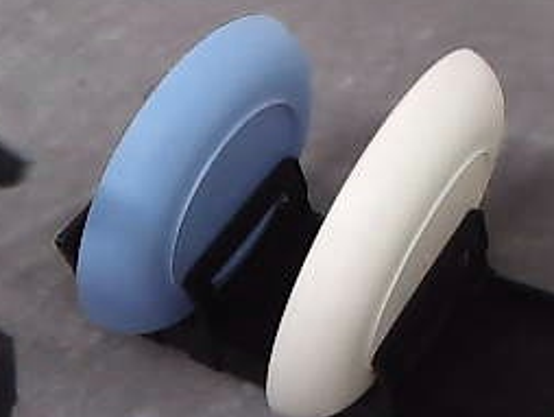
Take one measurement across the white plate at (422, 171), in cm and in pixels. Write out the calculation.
Physical size ≈ 18.5 cm
Opposite edges: (281, 411), (488, 67)
Apparent size = √((488 − 281)² + (411 − 67)²) = 401 px
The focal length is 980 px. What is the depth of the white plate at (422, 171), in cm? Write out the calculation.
Depth = focal length × physical size / apparent size = 980 × 18.5 / 401 = 45.2 cm
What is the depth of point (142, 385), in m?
0.591
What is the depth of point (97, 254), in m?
0.482
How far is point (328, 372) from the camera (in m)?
0.435
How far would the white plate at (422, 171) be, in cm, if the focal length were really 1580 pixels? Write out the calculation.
Depth = focal length × physical size / apparent size = 1580 × 18.5 / 401 = 72.9 cm
